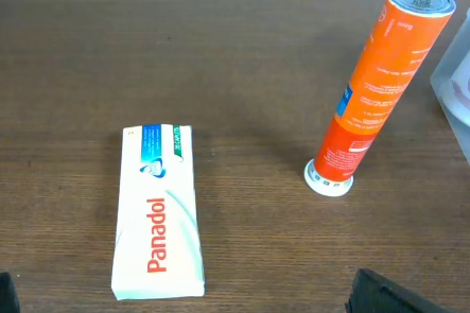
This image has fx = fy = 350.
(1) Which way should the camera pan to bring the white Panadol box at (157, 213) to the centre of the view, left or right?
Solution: left
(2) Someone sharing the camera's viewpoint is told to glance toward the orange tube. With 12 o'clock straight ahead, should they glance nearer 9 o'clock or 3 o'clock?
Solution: 3 o'clock
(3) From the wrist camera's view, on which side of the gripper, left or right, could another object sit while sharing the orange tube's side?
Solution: right
